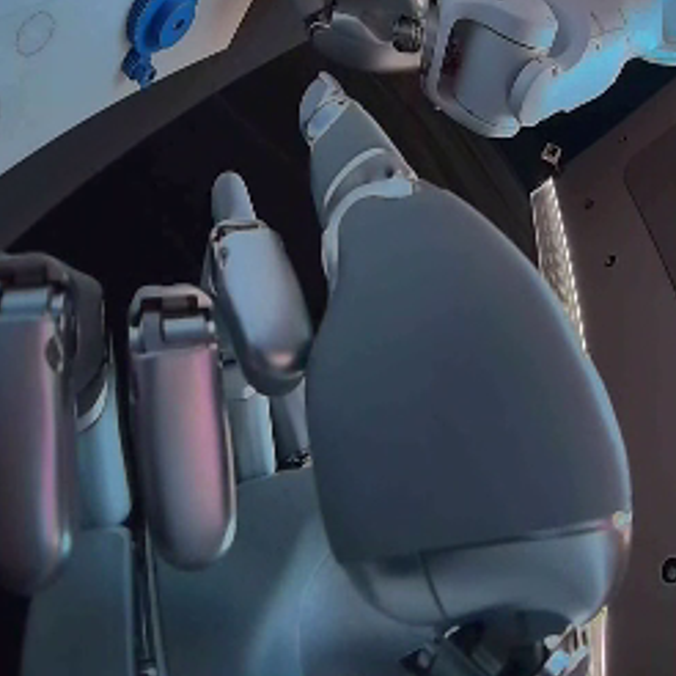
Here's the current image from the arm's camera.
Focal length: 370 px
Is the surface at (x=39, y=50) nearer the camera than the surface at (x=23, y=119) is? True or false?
True

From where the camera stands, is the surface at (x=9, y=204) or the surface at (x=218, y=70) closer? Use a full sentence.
Between the surface at (x=9, y=204) and the surface at (x=218, y=70), the one that comes first in depth is the surface at (x=9, y=204).

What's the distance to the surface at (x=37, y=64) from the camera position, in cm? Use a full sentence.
The camera is separated from the surface at (x=37, y=64) by 14.1 centimeters.

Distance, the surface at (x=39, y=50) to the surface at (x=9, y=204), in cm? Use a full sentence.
Taking depth into account, the surface at (x=39, y=50) and the surface at (x=9, y=204) are 12.8 centimeters apart.

